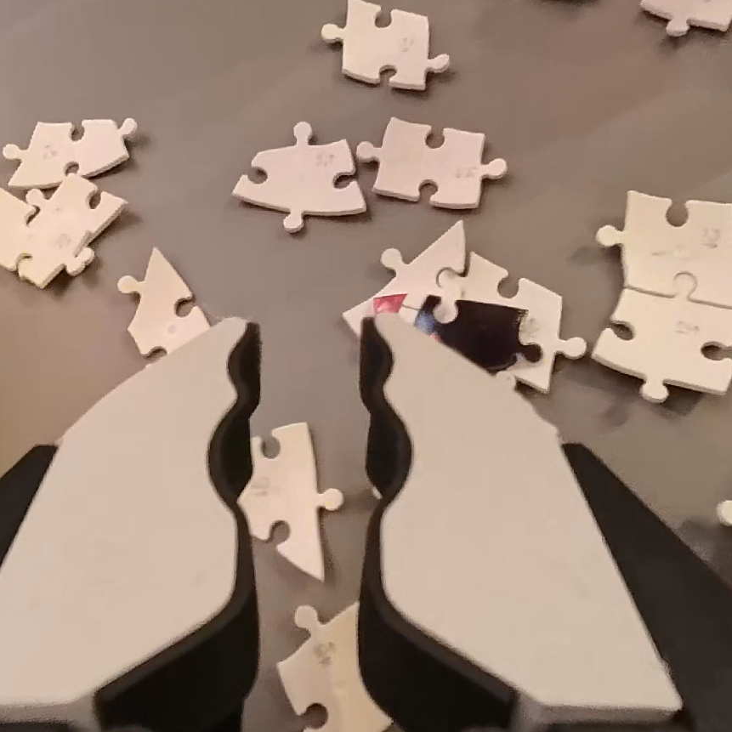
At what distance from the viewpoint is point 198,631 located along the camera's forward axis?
67 mm

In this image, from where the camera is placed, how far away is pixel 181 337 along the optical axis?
19.4cm

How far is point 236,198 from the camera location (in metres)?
0.21

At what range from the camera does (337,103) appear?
0.21m

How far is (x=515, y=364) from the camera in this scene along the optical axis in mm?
181

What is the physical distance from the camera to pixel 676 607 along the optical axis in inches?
2.90

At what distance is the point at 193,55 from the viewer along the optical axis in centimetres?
22.5

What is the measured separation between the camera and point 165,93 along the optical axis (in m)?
0.22
